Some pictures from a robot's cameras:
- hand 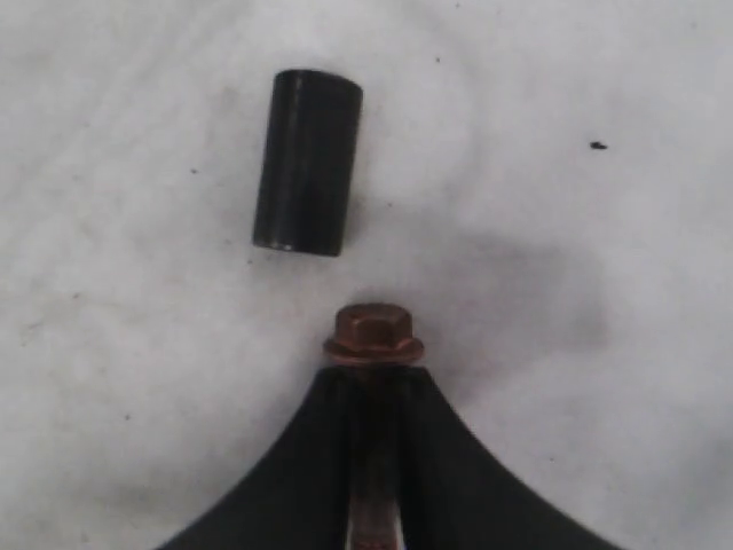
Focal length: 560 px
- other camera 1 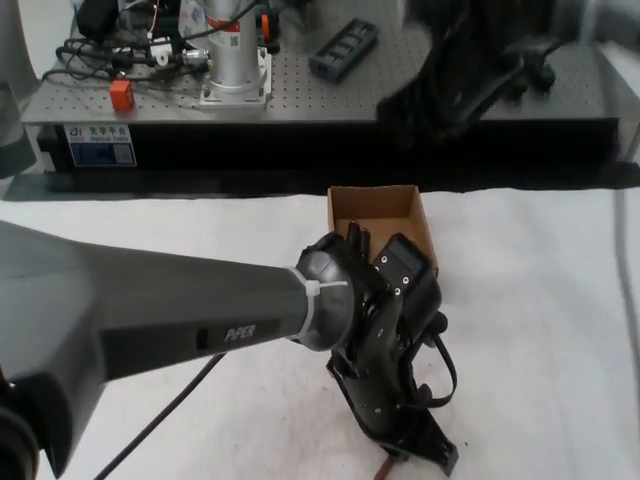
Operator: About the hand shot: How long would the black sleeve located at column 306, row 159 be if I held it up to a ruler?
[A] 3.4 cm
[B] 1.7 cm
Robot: A
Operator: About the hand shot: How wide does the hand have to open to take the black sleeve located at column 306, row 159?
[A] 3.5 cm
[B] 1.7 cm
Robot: B
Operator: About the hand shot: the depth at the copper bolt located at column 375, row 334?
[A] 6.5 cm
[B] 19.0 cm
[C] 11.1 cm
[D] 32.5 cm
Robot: C
